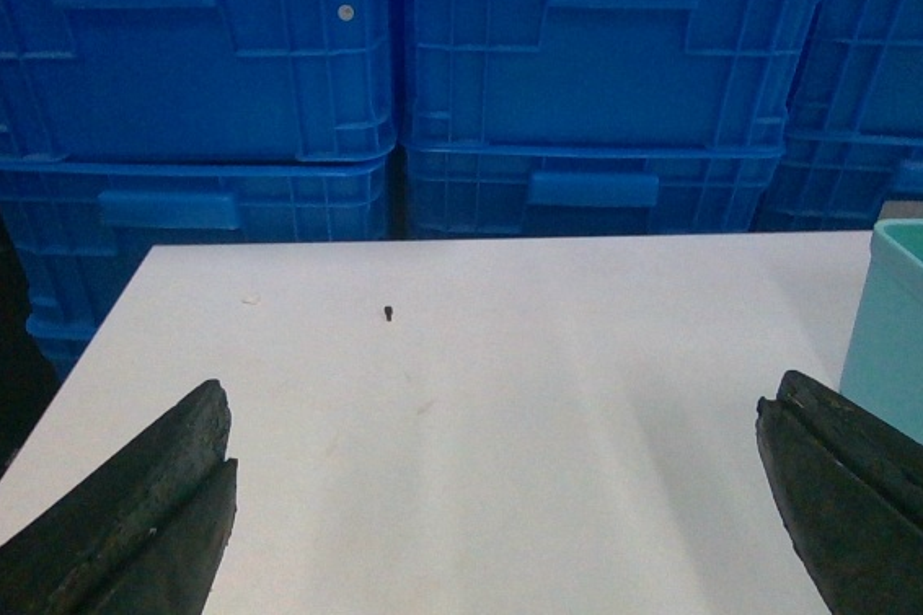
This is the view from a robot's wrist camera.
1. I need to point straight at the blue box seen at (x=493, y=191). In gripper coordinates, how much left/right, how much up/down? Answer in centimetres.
Aligning the claw with the blue box seen at (x=493, y=191) in the gripper's frame takes 3 cm to the right and 17 cm down.
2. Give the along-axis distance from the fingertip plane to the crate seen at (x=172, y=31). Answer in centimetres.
37 cm along the approach axis.
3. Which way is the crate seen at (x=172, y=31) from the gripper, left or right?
left
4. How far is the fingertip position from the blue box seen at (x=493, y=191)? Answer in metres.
The blue box seen at (x=493, y=191) is 0.45 m away.
